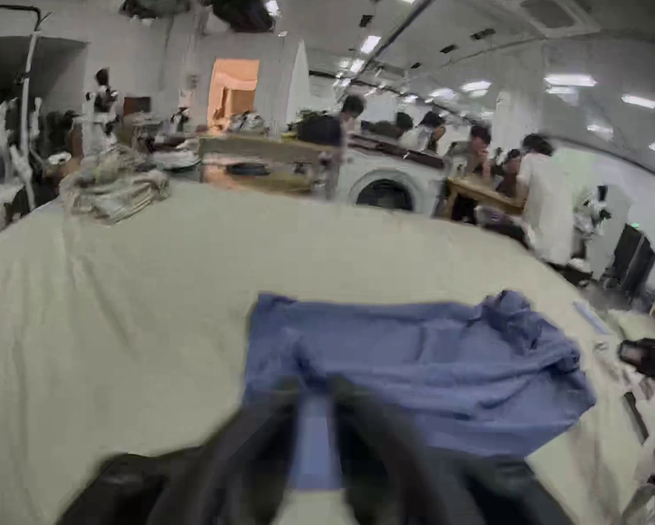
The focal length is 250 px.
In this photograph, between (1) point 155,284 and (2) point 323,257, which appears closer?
(1) point 155,284

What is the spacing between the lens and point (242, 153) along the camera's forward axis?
1.31 m

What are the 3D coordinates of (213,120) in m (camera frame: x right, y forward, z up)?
(-2.785, 5.164, 3.545)

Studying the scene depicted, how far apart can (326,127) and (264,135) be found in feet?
1.24

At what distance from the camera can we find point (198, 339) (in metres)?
0.26

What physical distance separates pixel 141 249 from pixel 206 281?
0.559ft

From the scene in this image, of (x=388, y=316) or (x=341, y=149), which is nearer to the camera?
(x=388, y=316)

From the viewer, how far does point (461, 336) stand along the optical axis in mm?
350

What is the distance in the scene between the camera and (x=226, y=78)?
4657mm

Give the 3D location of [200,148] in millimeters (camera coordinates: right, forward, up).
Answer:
(-777, 1328, 709)

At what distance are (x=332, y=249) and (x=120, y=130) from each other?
4.57 meters

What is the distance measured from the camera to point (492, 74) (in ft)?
15.83

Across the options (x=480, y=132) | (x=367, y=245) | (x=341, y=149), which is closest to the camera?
(x=367, y=245)

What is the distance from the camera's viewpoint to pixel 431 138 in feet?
5.96

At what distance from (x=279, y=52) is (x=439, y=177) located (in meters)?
5.66

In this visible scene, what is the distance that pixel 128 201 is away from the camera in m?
0.51

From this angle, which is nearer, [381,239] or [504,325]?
[504,325]

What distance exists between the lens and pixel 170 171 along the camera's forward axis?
3.01 meters

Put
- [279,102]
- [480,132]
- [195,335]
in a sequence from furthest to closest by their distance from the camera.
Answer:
[279,102] → [480,132] → [195,335]

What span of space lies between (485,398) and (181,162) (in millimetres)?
3962

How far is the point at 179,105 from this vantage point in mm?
4229

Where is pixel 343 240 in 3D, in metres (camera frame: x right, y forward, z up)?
(0.039, 0.608, 0.052)

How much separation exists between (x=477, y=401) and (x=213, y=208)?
0.71 meters
